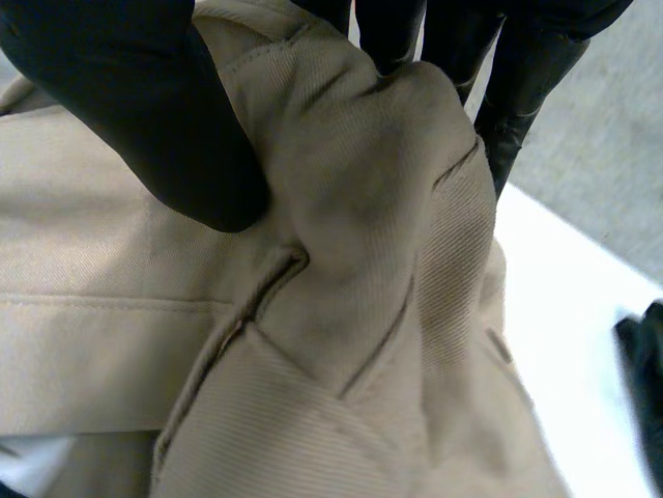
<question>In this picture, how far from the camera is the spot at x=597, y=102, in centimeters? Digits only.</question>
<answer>58</answer>
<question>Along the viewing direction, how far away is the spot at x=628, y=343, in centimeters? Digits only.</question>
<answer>37</answer>
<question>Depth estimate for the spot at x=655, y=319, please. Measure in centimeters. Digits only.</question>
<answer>36</answer>
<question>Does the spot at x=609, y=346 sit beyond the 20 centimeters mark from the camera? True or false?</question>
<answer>True</answer>
